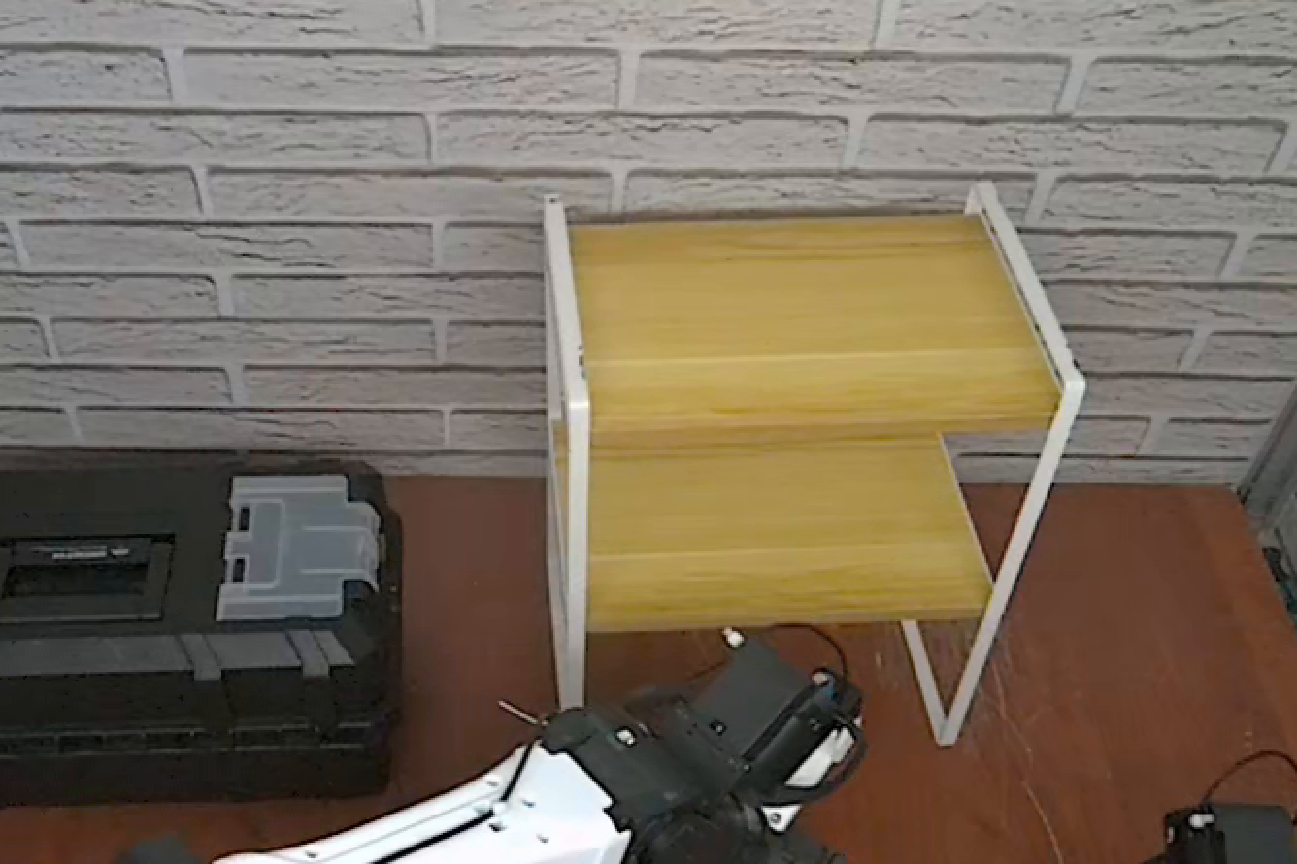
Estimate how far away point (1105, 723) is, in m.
1.082
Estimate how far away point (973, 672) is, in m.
0.994
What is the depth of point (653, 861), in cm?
62.7
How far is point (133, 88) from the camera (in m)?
0.981
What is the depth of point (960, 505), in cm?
100.6
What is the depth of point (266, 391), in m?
1.193
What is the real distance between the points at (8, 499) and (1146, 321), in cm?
88.9
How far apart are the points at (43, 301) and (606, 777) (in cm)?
72.9
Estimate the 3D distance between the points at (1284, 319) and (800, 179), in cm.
42.7
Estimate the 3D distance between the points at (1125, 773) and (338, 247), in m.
0.720
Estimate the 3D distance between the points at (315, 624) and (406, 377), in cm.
34.9
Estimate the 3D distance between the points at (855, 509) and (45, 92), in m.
0.641
